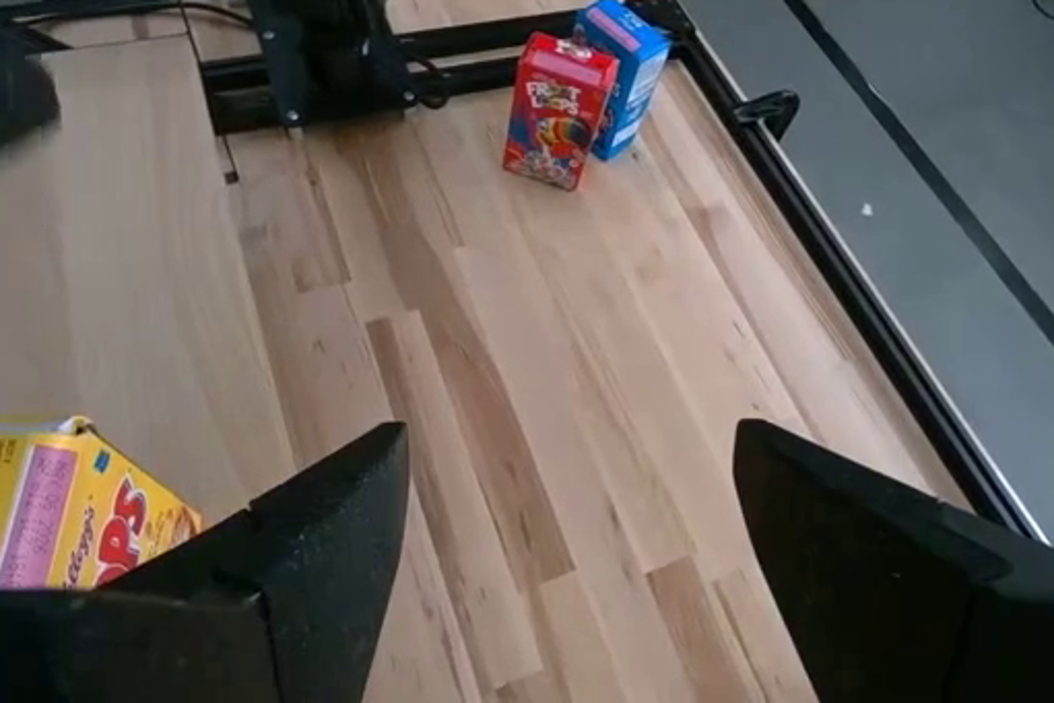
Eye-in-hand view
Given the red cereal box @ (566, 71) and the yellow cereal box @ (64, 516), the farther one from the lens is the red cereal box.
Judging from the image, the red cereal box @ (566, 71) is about 12.4 cm long.
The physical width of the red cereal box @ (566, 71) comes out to 7.3 cm.
